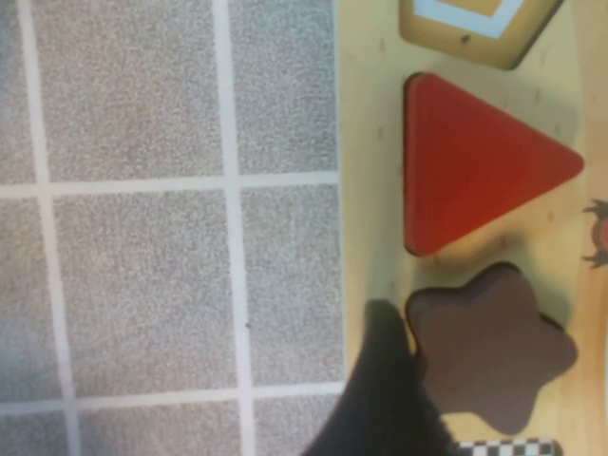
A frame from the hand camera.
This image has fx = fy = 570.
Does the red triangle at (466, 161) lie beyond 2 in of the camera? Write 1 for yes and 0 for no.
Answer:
1
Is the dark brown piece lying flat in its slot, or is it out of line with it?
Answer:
It is slightly out of line with its slot, leaving a dark edge of the slot showing.
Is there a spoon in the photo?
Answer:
No, there is no spoon.
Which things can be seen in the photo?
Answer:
A puzzle board, a red triangle, a brown star-like piece, part of a yellowish piece, a gridded grey surface, and a dark gripper finger
